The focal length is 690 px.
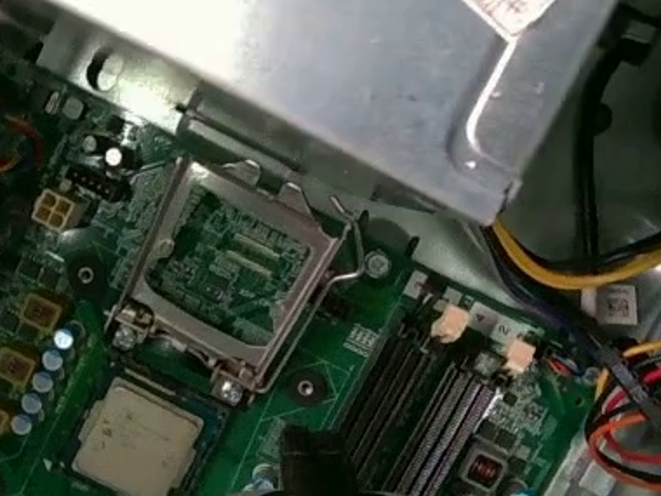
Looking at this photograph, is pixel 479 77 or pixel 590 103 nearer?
pixel 479 77

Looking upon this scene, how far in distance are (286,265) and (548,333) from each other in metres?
0.08

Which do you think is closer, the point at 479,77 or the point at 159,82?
the point at 479,77

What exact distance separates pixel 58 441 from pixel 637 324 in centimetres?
18.5

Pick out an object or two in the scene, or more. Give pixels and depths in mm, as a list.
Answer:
- socket (227, 265): 207 mm
- cpu (134, 437): 204 mm
- grey power supply (305, 2): 63 mm

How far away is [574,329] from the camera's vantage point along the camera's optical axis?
8.02 inches

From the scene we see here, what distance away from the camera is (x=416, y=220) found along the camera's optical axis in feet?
0.72

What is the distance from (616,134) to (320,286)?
0.10 meters

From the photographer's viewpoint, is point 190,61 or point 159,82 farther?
point 159,82

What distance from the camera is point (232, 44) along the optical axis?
6.3cm

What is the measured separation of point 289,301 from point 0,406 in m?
0.10

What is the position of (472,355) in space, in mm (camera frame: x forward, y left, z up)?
(202, -41, -31)

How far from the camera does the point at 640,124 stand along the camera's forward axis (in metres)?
0.22

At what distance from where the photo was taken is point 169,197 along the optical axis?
7.12 inches

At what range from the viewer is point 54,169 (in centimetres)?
20.1

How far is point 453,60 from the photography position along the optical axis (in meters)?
0.06

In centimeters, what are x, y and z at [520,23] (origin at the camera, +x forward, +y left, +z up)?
(6.4, -1.7, 2.1)

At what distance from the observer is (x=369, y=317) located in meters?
0.21
